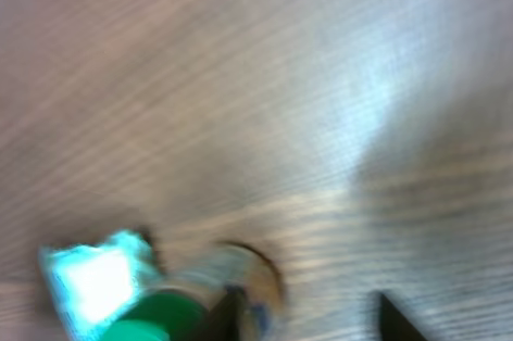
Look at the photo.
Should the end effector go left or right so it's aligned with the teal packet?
left

